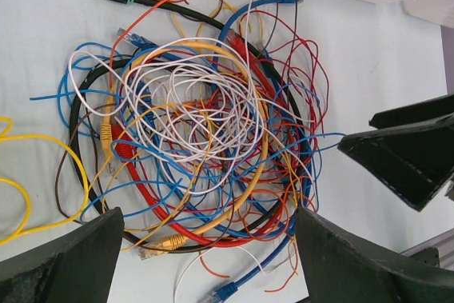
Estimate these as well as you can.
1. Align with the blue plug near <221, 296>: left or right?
right
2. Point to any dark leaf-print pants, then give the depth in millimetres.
I can't tell, because I don't see any dark leaf-print pants.
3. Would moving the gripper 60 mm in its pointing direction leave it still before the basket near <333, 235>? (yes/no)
No basket in view, so I can't say.
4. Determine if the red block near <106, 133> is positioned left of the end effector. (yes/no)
I can't tell, because I don't see any red block.
